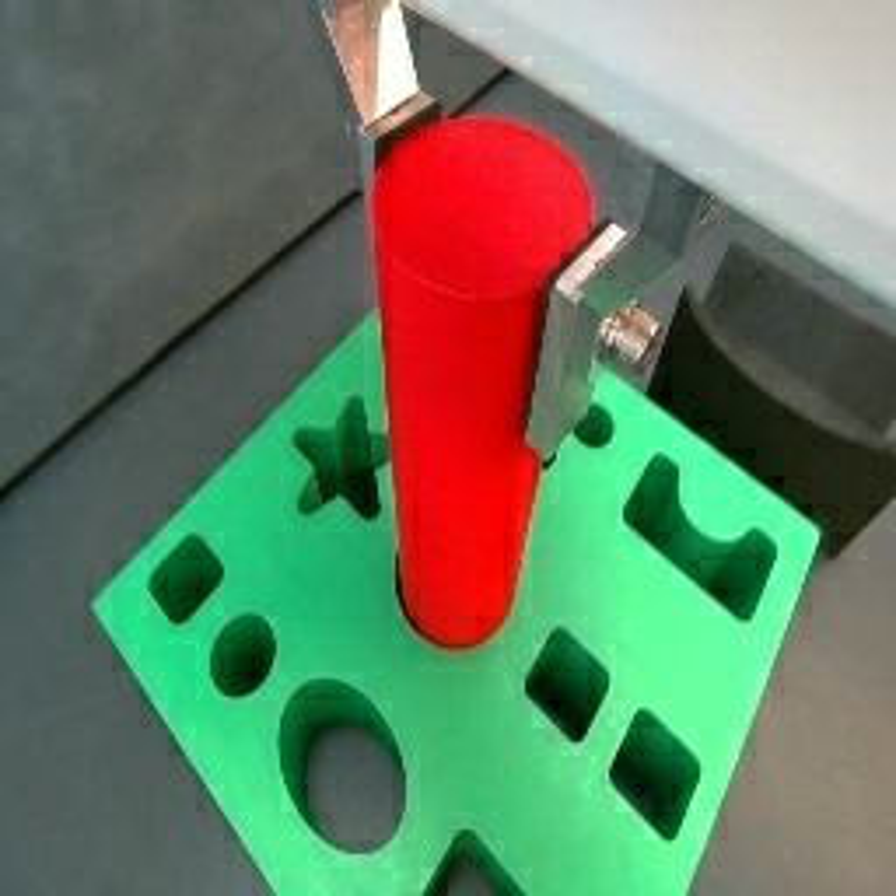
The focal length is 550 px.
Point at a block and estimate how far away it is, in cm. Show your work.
Location: (593, 743)
Opposite edges: (161, 529), (741, 744)
Size in the image = √((741 − 161)² + (744 − 529)²) = 619 px
Physical size ≈ 24.9 cm
Distance = focal length × physical size / size in the image = 550 × 24.9 / 619 = 22.1 cm
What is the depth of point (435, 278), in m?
0.111
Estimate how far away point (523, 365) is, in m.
0.123
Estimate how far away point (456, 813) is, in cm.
19.5
